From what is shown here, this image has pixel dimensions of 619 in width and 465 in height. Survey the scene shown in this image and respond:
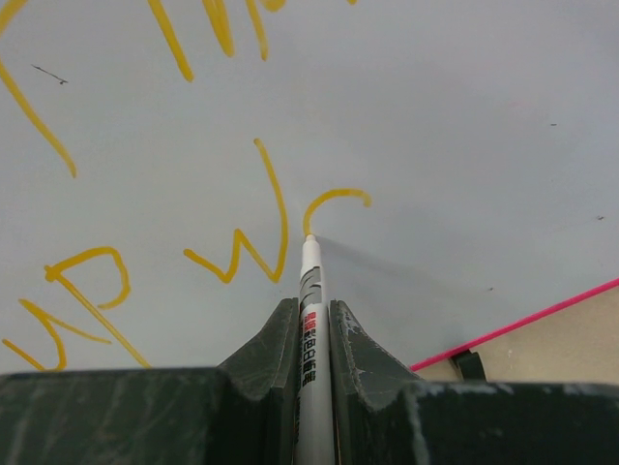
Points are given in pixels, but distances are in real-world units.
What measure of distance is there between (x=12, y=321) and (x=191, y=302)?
0.09m

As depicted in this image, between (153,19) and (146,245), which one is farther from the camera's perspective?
(146,245)

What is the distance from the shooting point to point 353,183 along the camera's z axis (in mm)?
182

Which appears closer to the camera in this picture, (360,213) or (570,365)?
(360,213)

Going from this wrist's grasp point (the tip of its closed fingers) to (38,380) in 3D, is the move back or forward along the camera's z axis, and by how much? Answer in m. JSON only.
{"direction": "back", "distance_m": 0.113}

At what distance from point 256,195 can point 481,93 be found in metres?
0.10

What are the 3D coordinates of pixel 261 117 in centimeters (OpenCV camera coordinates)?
(-1.8, -4.4, 16.2)

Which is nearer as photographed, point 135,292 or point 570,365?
point 135,292

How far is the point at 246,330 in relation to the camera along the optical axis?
22.5 centimetres

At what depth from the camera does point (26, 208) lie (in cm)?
17.2

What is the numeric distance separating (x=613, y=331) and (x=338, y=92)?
0.766 feet

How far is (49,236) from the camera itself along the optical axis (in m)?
0.18

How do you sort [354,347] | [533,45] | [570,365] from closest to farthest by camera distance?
[354,347], [533,45], [570,365]

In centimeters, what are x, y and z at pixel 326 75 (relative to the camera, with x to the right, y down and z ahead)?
(0.6, -5.8, 15.6)

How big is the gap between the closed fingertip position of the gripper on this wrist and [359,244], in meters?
0.06

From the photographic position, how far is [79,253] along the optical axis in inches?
7.34

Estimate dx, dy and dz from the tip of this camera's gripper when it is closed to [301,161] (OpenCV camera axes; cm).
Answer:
(-0.6, -5.7, 2.6)

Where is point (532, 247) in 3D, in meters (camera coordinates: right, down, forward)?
(0.117, 0.008, 0.215)

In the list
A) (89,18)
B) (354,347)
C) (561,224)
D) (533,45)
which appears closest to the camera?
(354,347)

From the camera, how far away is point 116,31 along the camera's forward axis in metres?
0.14

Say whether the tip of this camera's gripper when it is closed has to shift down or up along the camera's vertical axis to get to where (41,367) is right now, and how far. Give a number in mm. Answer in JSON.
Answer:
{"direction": "down", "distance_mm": 44}

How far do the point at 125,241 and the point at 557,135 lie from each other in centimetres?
19.6

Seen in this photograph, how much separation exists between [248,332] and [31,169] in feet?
0.41

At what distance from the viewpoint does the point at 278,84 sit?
15.6cm

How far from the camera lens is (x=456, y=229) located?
0.665ft

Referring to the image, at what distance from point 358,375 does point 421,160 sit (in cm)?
12.3

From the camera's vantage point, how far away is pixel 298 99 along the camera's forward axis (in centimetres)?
16.0
